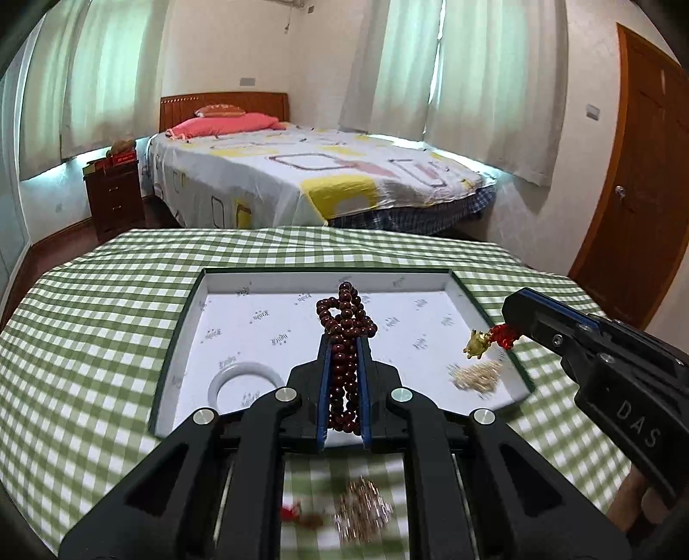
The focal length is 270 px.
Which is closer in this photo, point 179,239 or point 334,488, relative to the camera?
point 334,488

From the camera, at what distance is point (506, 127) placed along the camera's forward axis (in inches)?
46.34

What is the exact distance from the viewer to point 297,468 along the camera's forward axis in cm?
15.9

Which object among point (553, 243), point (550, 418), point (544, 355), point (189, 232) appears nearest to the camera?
point (550, 418)

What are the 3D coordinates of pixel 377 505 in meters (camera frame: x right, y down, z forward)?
(0.023, 0.155, 0.133)

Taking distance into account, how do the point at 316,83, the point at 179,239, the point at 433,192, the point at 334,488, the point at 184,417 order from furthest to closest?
the point at 316,83 > the point at 433,192 > the point at 179,239 > the point at 184,417 > the point at 334,488

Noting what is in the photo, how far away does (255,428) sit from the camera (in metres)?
0.062

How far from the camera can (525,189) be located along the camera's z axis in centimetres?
130.0

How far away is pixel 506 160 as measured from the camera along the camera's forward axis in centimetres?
128.6

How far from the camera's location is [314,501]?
139 mm

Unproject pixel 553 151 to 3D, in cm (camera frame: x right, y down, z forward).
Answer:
(121.7, -74.8, 105.8)

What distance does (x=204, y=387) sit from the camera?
0.200 m

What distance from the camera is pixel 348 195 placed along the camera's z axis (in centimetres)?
57.9

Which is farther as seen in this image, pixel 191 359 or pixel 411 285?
pixel 411 285

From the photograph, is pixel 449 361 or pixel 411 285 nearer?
pixel 449 361

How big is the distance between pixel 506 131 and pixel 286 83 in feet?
7.469

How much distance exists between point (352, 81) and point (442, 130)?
0.894 metres

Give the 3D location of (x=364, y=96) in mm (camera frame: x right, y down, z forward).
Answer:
(153, -1419, 1708)

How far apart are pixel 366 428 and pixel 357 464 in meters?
0.139

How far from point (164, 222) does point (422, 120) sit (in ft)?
6.433

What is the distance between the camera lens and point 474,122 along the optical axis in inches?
50.49

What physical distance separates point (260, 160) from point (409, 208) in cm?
47.1

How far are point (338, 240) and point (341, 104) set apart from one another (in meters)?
2.100
